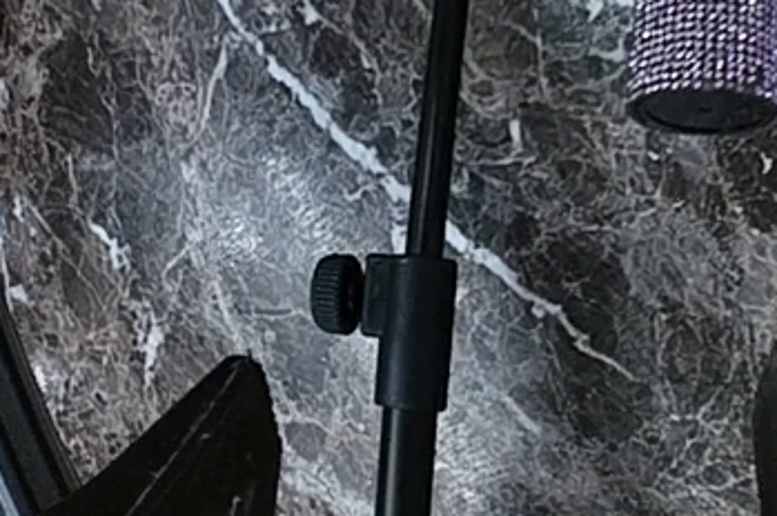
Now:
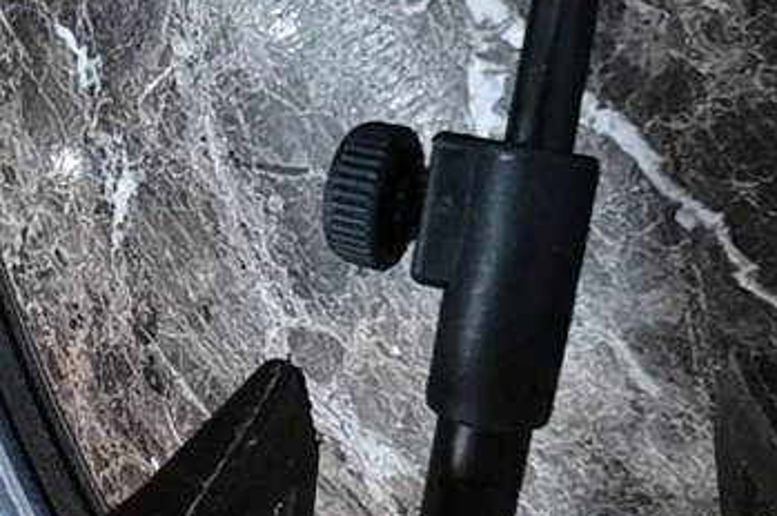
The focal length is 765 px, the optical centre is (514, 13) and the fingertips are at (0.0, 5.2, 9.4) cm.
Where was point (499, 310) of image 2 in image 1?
[410, 340]
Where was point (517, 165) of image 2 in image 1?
[412, 264]
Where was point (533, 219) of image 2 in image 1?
[422, 290]
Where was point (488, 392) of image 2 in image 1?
[408, 386]
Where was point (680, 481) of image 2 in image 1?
[565, 493]
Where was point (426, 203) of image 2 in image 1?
[365, 293]
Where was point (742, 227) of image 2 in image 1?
[574, 312]
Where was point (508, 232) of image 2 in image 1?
[410, 298]
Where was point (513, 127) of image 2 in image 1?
[409, 247]
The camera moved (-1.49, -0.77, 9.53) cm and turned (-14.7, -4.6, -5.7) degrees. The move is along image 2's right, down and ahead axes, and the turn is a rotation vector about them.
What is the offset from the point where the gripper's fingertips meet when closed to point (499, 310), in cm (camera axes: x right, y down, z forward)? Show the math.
In image 1: (410, 340)
Lens distortion: too large to triangulate
Depth by eye ≈ 9.5 cm
Right of the camera ≈ -0.2 cm
Down from the camera ≈ 3.9 cm
Offset = (right, down, depth) - fingertips = (-0.2, 3.9, 9.5) - (0.0, 5.2, 9.4) = (-0.2, -1.3, 0.1) cm
Would closing now pinch that exact spot? maybe
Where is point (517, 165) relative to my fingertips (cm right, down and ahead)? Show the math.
In image 1: (412, 264)
Lens distortion: too large to triangulate
Depth by eye ≈ 9.8 cm
Right of the camera = (x - centre x) × depth / focal length = (517 - 514) × 9.8 / 765 = 0.0 cm
Down from the camera = (y - centre y) × depth / focal length = (165 - 13) × 9.8 / 765 = 1.9 cm
Offset = (right, down, depth) - fingertips = (0.0, 1.9, 9.8) - (0.0, 5.2, 9.4) = (0.0, -3.3, 0.4) cm
Would closing now pinch that exact spot? no
